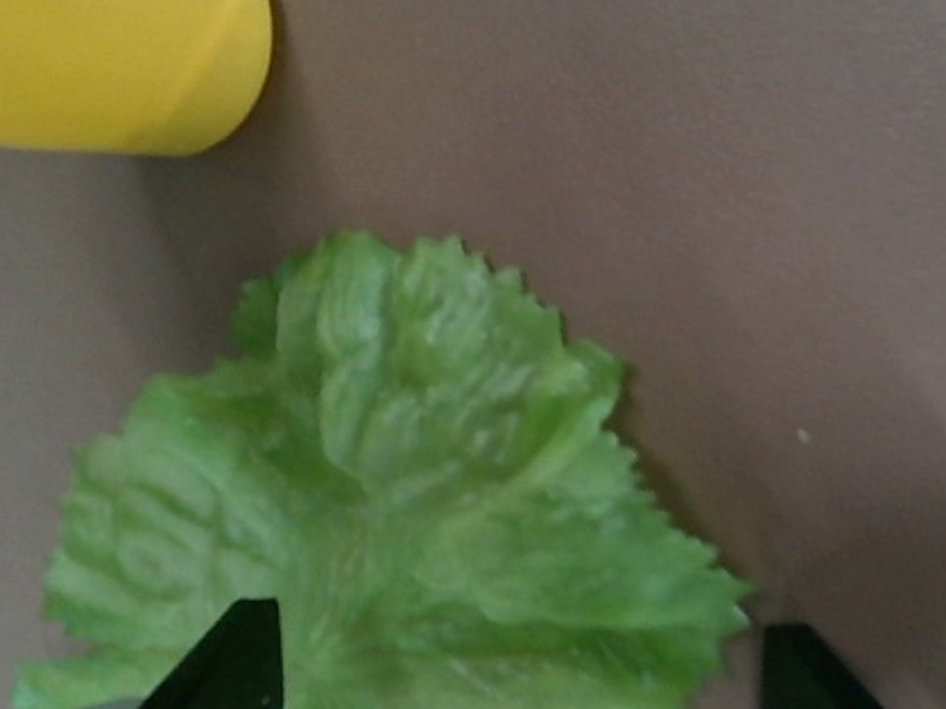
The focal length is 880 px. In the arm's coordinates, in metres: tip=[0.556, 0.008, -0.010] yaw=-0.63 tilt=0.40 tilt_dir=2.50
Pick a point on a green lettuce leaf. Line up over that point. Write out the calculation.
Green lettuce leaf: pixel (401, 467)
Where the gripper would land: (534, 626)
Gap right in the image ≈ -0.019 m
Gap up in the image ≈ 0.032 m
Image right, in the arm's axes = (cos(yaw), sin(yaw)) = (cos(-0.63), sin(-0.63)) = (0.808, -0.589)
Image up, in the arm's axes = (-sin(yaw), cos(yaw)) = (0.589, 0.808)
Move = gap right × image right + gap up × image up = -0.019 × (0.808, -0.589) + 0.032 × (0.589, 0.808) = (0.003, 0.037) m
Goal = tip + move = (0.556, 0.008) + (0.003, 0.037) = (0.559, 0.045) m
Length of the move = √(0.003² + 0.037²) = 0.037 m
Lined up already (within 0.02 m)? 0.037 ≥ 0.02, so no
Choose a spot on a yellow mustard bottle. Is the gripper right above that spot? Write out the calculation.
Yellow mustard bottle: pixel (55, 3)
Where the gripper would land: (534, 626)
Gap right in the image ≈ -0.052 m
Gap up in the image ≈ 0.108 m
Image right, in the arm's axes = (cos(yaw), sin(yaw)) = (cos(-0.63), sin(-0.63)) = (0.808, -0.589)
Image up, in the arm's axes = (-sin(yaw), cos(yaw)) = (0.589, 0.808)
Move = gap right × image right + gap up × image up = -0.052 × (0.808, -0.589) + 0.108 × (0.589, 0.808) = (0.022, 0.118) m
Goal = tip + move = (0.556, 0.008) + (0.022, 0.118) = (0.578, 0.126) m
Length of the move = √(0.022² + 0.118²) = 0.120 m
Lined up (within 0.02 m)? 0.120 ≥ 0.02, so no
